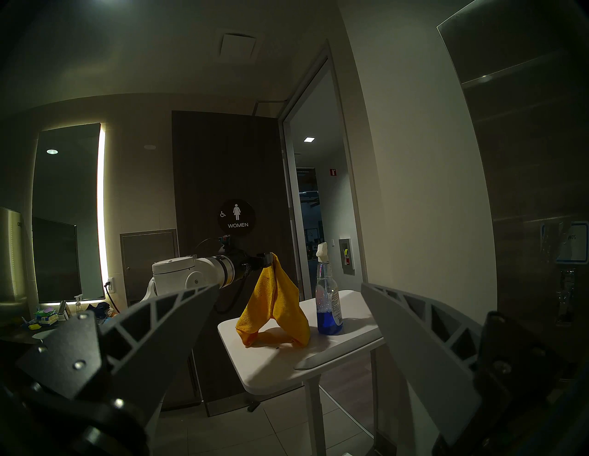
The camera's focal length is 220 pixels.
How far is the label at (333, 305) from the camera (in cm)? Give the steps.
Actual size ≈ 10.3 cm
Opposite edges: (332, 292), (337, 325)
Apparent size = √((337 − 332)² + (325 − 292)²) = 33 px
Distance = focal length × actual size ÷ apparent size = 220 × 10.3 ÷ 33 = 68.7 cm
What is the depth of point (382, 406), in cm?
97.6
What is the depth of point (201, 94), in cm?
187.7
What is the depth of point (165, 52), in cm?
137.1
